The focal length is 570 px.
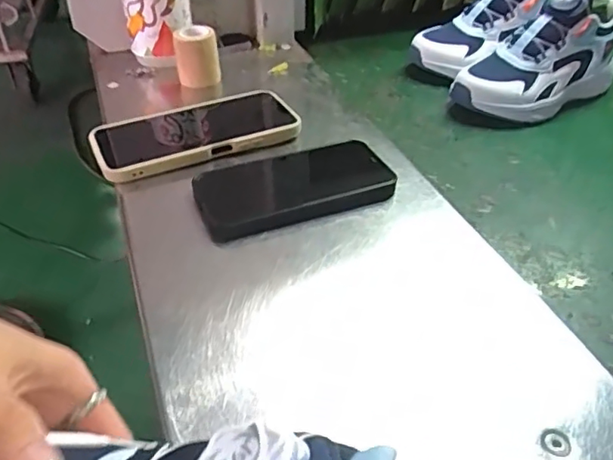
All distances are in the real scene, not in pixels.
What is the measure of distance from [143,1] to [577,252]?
468 mm

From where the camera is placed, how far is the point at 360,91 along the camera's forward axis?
0.640 m

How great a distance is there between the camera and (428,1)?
2.642 feet

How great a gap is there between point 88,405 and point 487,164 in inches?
16.06

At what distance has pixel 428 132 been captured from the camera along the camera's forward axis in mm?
575

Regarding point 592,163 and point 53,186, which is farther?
point 53,186

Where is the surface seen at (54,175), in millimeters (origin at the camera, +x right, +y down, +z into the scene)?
(-889, -193, 2038)

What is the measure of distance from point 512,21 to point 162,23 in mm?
399

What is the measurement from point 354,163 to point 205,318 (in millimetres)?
187

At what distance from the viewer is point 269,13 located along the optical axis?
657 mm

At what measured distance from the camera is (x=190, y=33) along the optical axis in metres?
0.569

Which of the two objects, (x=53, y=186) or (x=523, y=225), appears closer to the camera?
(x=523, y=225)

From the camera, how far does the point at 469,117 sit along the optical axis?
596mm

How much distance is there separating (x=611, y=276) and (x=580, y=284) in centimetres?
2.8

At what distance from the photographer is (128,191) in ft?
1.496

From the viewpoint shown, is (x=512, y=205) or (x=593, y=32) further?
(x=593, y=32)

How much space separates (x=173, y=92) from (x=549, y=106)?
40.8cm

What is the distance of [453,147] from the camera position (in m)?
0.554

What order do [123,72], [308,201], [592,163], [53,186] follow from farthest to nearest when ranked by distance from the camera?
[53,186] → [123,72] → [592,163] → [308,201]

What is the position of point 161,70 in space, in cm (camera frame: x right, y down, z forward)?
(-15.6, -17.2, 61.8)

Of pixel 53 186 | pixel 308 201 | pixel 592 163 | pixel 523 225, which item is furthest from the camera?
pixel 53 186

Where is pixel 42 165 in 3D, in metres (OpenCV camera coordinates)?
(-0.930, -0.228, 2.042)

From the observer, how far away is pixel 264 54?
671mm
